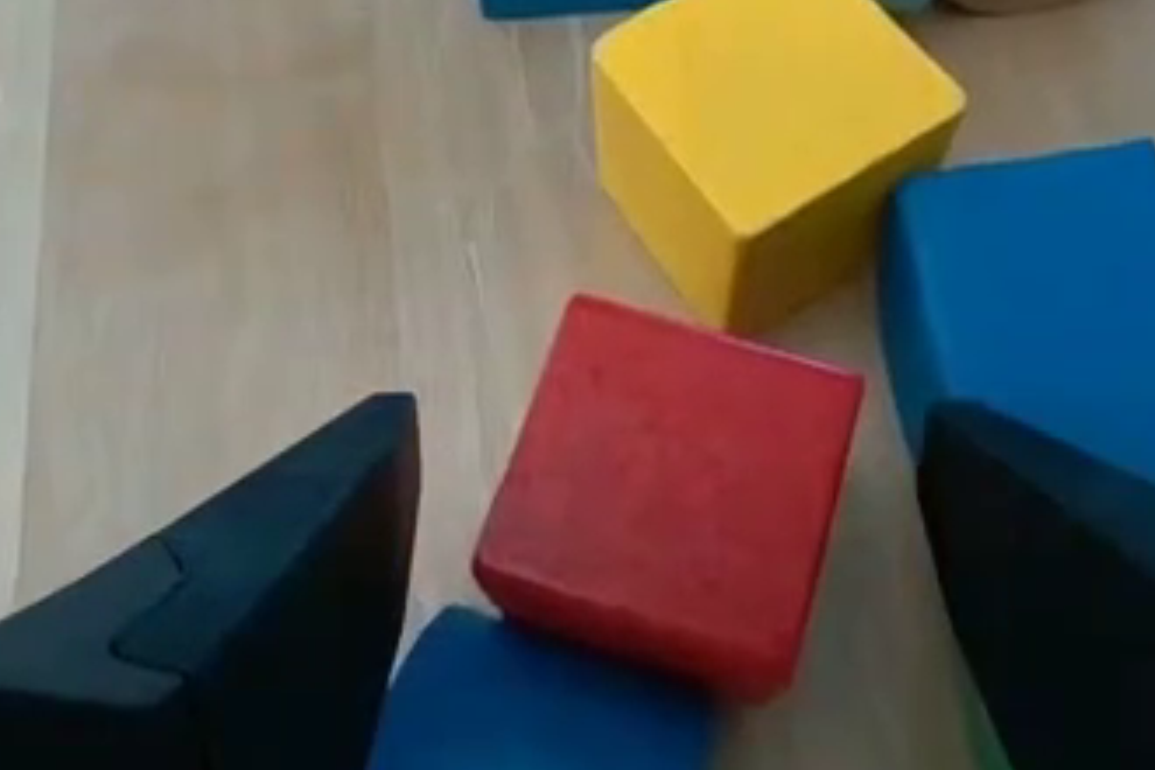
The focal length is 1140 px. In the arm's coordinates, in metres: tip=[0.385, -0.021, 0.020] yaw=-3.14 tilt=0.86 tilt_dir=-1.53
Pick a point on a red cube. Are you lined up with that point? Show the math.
Red cube: at (663, 484)
Going straight down, the gripper lands at: (674, 464)
Error right in the picture ≈ -0.001 m
Error up in the picture ≈ -0.003 m
Picture right, in the arm's axes = (cos(yaw), sin(yaw)) = (cos(-3.14), sin(-3.14)) = (-1.000, -0.002)
Picture up, in the arm's axes = (-sin(yaw), cos(yaw)) = (0.002, -1.000)
Move = error right * picture right + error up * picture up = -0.001 * (-1.000, -0.002) + (-0.003) * (0.002, -1.000) = (0.001, 0.003) m
New position = tip + move = (0.385, -0.021) + (0.001, 0.003) = (0.386, -0.018) m
Length of the move = sqrt(0.001^2 + 0.003^2) = 0.003 m
Lined up (within 0.02 m)? 0.003 < 0.02, so yes
